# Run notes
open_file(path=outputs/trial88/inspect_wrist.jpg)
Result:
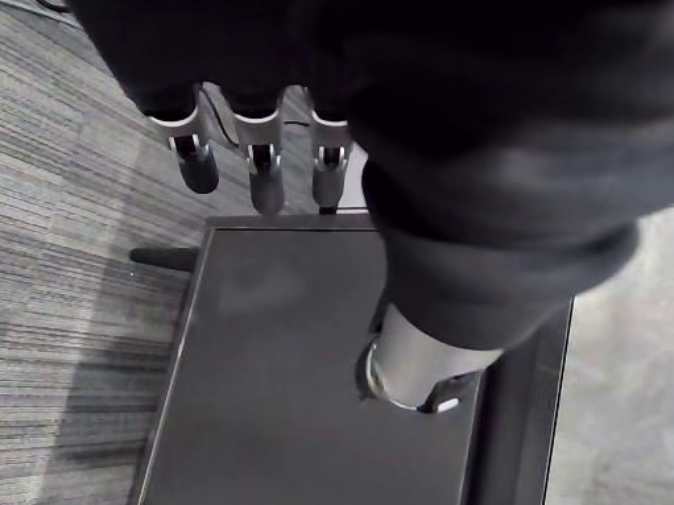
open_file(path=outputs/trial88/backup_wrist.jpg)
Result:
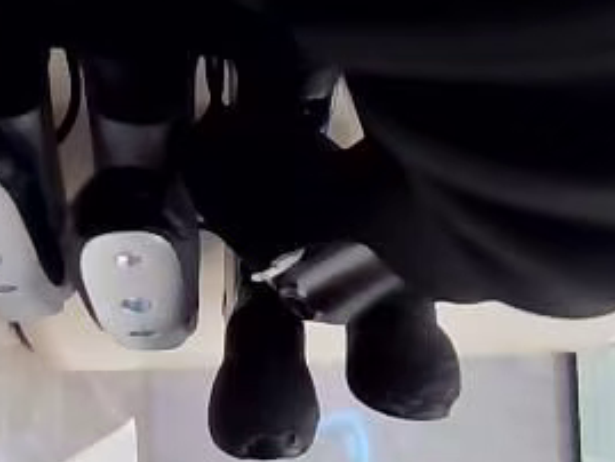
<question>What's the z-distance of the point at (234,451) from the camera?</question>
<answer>10.4 centimetres</answer>
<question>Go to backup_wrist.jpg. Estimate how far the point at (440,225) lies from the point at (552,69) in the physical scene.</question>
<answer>2.3 centimetres</answer>
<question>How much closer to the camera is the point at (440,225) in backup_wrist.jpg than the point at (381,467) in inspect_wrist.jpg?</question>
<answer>20.1 centimetres</answer>
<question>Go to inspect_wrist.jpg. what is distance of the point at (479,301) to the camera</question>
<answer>7.4 centimetres</answer>
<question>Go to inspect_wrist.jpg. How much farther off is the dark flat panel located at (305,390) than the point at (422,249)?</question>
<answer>26.0 centimetres</answer>
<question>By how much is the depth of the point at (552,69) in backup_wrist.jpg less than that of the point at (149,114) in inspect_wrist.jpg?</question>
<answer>6.0 centimetres</answer>
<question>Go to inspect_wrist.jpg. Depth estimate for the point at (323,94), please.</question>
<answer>7.7 centimetres</answer>
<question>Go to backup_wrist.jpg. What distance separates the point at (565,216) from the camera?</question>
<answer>6.6 centimetres</answer>
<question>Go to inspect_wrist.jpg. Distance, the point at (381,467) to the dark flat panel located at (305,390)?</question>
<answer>8.5 centimetres</answer>
